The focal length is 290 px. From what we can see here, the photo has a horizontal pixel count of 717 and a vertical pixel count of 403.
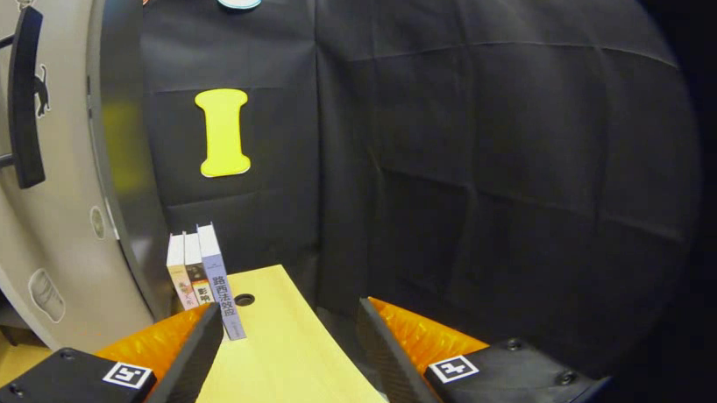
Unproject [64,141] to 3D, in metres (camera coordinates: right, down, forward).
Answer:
(-0.294, -0.066, 0.160)

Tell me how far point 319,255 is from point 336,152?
1.590ft

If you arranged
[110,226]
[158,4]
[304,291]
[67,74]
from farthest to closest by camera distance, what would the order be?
[304,291]
[158,4]
[110,226]
[67,74]

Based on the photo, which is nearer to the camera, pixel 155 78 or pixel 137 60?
pixel 137 60

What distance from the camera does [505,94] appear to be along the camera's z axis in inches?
20.15

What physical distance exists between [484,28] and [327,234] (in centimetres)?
92.6

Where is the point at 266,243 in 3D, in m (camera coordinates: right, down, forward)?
(-0.327, 0.179, 0.965)

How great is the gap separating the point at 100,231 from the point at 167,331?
281 mm

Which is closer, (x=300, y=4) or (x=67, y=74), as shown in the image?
(x=67, y=74)

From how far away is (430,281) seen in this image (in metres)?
0.763

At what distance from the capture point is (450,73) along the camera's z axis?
58.9cm

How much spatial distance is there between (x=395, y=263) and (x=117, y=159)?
0.779 m

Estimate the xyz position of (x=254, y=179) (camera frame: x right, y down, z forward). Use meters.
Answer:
(-0.335, -0.081, 0.861)

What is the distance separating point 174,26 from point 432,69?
2.469 feet

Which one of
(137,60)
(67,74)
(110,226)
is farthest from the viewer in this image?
(137,60)

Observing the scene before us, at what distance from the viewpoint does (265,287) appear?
717 mm

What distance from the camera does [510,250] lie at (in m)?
0.580

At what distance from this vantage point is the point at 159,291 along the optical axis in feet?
1.282

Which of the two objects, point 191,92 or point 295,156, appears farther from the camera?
point 295,156

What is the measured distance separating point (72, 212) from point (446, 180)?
71.9 centimetres

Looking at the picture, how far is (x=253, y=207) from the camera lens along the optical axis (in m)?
0.886

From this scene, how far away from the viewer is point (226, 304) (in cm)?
46.8

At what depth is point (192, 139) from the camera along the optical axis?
68.4 centimetres
